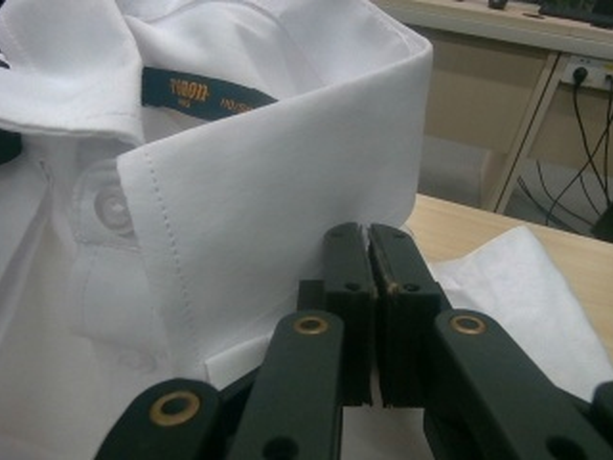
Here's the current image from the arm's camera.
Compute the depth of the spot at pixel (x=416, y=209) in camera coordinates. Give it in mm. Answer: 381 millimetres from the camera.
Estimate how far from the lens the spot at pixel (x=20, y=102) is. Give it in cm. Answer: Somewhere near 8.4 centimetres.
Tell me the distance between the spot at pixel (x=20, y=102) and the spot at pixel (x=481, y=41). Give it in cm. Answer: approx 146.8 centimetres
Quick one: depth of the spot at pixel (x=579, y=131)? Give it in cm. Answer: Depth: 130.5 centimetres.
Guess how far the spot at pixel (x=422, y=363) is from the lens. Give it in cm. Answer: Looks like 7.4 centimetres.
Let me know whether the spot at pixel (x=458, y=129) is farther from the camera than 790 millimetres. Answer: Yes
